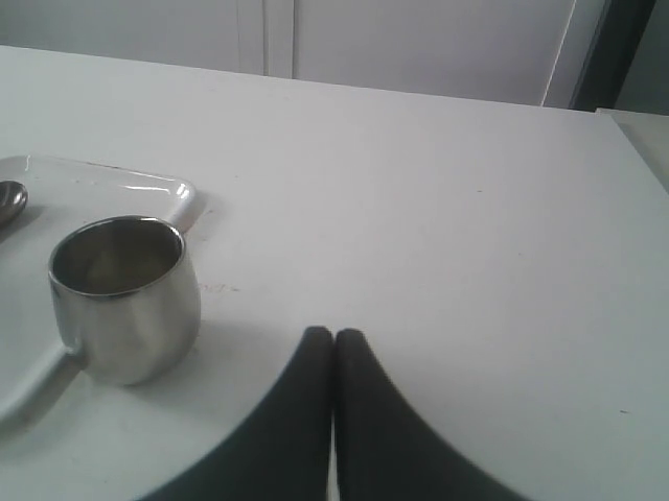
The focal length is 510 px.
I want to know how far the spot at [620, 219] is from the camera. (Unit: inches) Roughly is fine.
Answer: About 18 in
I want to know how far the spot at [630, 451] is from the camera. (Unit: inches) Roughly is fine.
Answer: About 11 in
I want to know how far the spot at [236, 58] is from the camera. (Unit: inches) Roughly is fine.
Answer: About 37 in
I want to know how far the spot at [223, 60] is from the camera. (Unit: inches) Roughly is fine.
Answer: About 37 in
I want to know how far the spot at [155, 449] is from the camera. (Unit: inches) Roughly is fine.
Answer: About 10 in
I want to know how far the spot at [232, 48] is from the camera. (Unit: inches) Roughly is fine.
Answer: About 37 in
